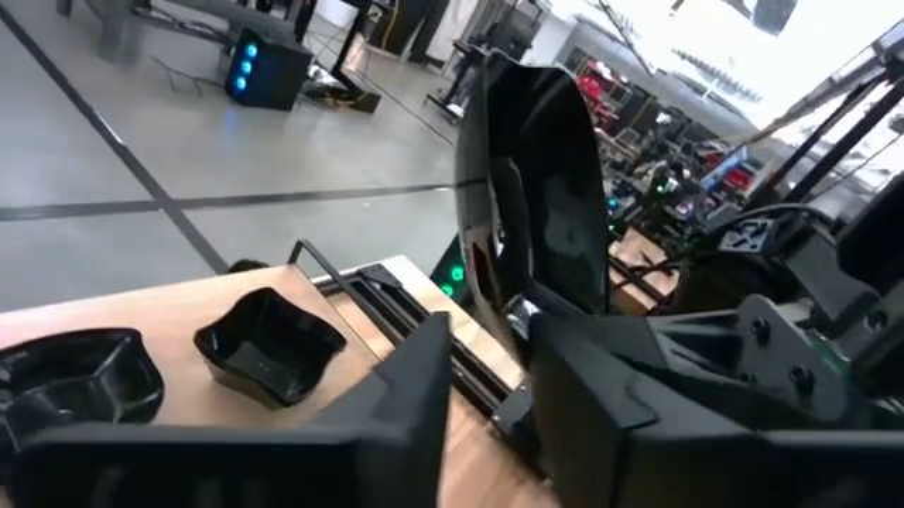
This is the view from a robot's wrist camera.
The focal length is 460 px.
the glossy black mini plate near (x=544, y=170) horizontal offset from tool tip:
right by 0.016 metres
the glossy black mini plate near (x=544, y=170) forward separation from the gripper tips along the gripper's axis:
0.040 metres
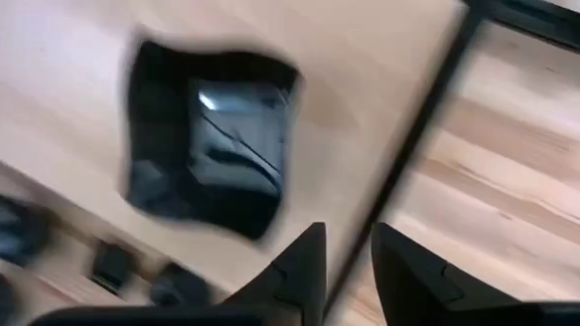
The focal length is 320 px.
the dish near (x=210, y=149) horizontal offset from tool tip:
left by 0.066 metres
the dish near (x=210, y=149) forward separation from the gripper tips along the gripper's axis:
0.058 metres
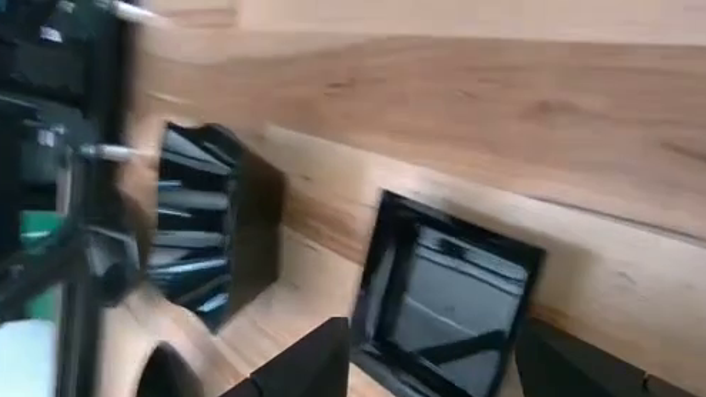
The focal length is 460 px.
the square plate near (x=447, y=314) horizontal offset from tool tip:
right by 0.006 metres
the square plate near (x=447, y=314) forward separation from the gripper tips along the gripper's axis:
0.035 metres
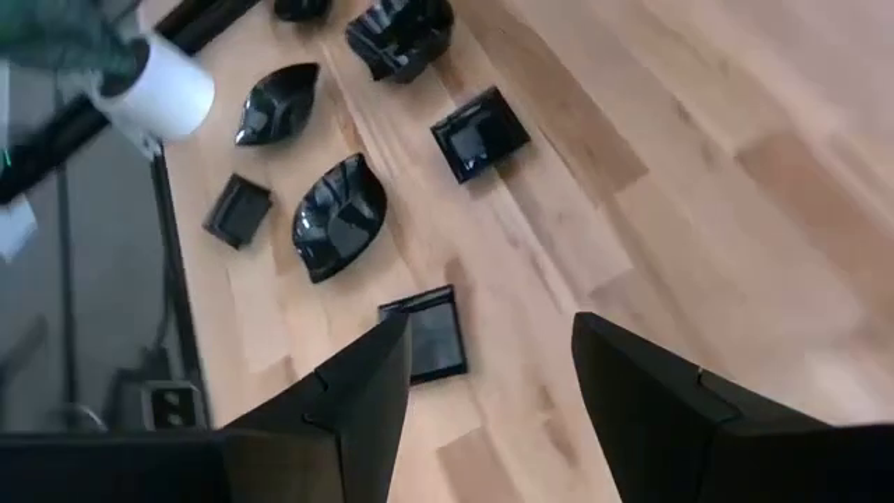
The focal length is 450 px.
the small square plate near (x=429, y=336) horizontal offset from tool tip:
left by 0.029 metres
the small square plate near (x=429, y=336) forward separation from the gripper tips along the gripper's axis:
0.187 metres
